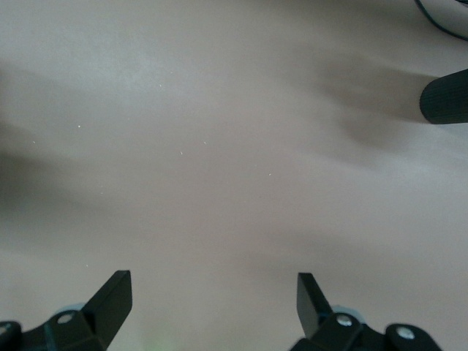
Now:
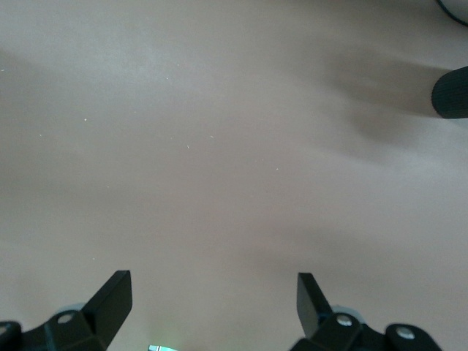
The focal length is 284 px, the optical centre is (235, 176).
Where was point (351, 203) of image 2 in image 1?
[343, 208]
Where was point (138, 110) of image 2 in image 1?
[132, 116]
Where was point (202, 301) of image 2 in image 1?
[196, 307]
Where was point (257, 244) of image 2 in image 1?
[250, 249]
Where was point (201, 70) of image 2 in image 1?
[194, 77]
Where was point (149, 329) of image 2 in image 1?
[143, 336]
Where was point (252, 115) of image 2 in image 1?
[245, 121]
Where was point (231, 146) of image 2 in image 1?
[224, 152]
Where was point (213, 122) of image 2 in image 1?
[206, 128]
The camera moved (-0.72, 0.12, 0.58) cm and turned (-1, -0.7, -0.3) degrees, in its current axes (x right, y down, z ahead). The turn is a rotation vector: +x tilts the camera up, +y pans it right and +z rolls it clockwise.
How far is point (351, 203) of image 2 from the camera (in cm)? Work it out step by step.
Match in image 1: (343, 208)
Lens distortion: small
With the camera's turn undone = (343, 208) rotated by (1, 0.7, 0.3) degrees = (347, 204)
Parallax in x = 347 − 351 = -4 px, too small to triangulate
Estimated depth ≈ 61.1 cm
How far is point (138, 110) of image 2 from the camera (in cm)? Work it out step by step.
Match in image 1: (132, 116)
Lens distortion: small
With the camera's turn undone = (132, 116) rotated by (1, 0.7, 0.3) degrees = (136, 111)
Parallax in x = 136 − 138 = -2 px, too small to triangulate
Estimated depth ≈ 58.2 cm
